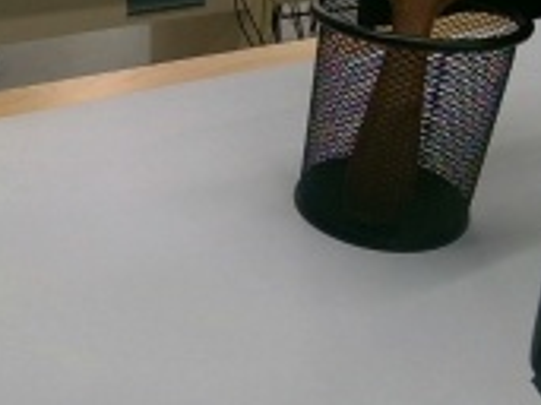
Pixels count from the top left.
**Give a pixel on the cup, and its distance along the optical axis in mm. Return JSON.**
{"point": [409, 115], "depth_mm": 292}

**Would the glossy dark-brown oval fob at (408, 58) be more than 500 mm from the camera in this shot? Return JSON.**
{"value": null}

